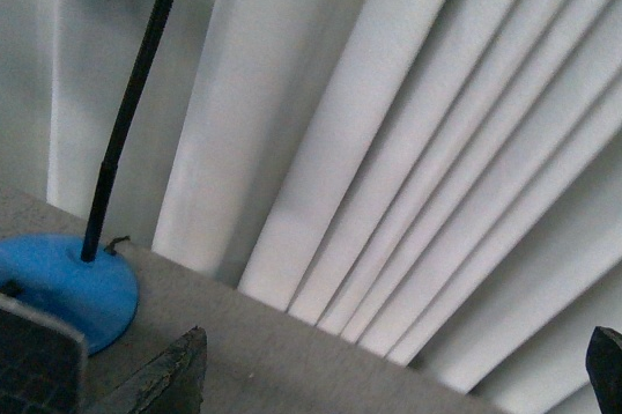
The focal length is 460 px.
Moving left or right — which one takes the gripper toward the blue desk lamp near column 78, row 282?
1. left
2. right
1
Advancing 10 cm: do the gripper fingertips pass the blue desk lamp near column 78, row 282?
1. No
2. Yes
1
